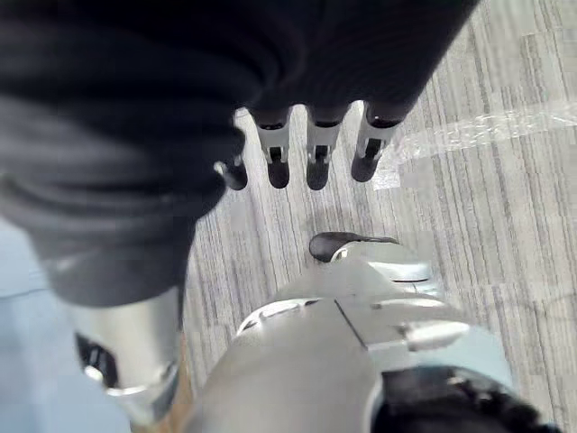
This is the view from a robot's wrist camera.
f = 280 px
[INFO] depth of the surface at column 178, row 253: 63 millimeters
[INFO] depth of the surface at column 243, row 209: 667 millimeters
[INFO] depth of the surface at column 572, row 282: 524 millimeters
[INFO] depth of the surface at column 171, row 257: 61 millimeters
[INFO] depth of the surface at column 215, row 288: 690 millimeters
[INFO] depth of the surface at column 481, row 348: 121 millimeters
